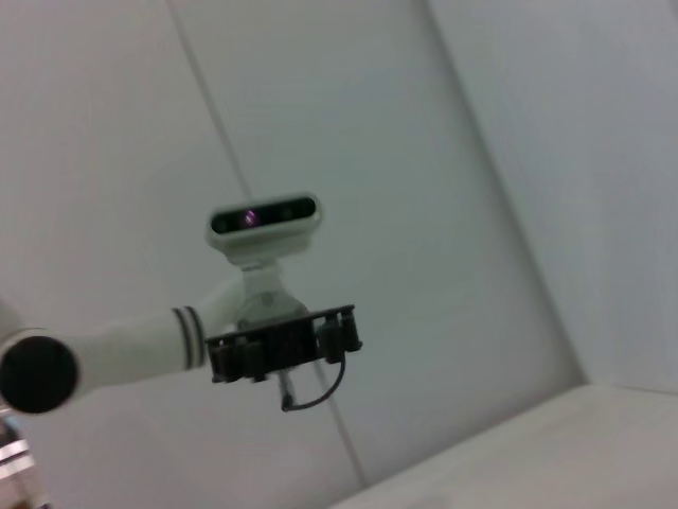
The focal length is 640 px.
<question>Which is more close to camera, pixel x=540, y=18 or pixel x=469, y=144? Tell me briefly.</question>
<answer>Of the two, pixel x=540, y=18 and pixel x=469, y=144, the one nearest the camera is pixel x=540, y=18.</answer>
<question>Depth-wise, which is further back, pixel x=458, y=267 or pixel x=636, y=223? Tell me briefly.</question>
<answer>Comparing pixel x=458, y=267 with pixel x=636, y=223, the object at greater depth is pixel x=458, y=267.</answer>
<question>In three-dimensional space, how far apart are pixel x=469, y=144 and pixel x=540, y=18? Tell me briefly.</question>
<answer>A string stretched from pixel x=469, y=144 to pixel x=540, y=18 would measure 25.7 cm.</answer>
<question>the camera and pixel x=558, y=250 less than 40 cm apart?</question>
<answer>No</answer>
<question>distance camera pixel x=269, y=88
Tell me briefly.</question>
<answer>Along the camera's viewing axis, pixel x=269, y=88 is 94.7 cm out.</answer>
